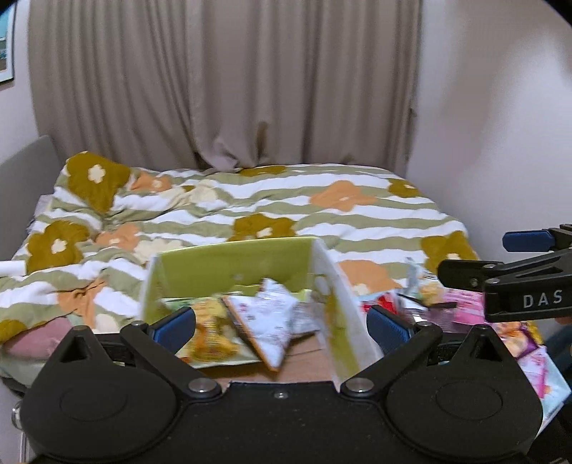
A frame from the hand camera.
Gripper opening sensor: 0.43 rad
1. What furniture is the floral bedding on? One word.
Bed
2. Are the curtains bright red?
No, they're greyish beige.
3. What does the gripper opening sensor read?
The gripper opening sensor reads 0.43 rad.
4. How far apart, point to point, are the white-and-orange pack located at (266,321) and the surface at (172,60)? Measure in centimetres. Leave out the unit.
126.6
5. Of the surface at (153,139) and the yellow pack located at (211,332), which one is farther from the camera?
surface at (153,139)
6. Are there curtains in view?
Yes, at the back.
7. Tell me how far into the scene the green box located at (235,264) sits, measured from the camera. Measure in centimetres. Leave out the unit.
40.1
